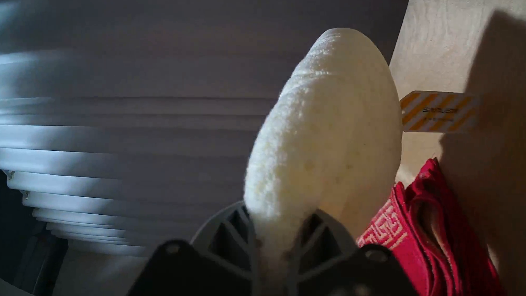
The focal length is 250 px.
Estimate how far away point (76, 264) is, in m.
2.06
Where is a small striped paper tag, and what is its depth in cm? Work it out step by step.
Pixel: (440, 112)
Opposite edges: (439, 132), (440, 91)
Apparent span = √((440 − 439)² + (132 − 91)²) = 41 px
Real span ≈ 3.8 cm
Distance from the camera = focal length × real span / apparent span = 250 × 3.8 / 41 = 23.2 cm
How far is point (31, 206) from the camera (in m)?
1.65
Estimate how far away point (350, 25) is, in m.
0.89
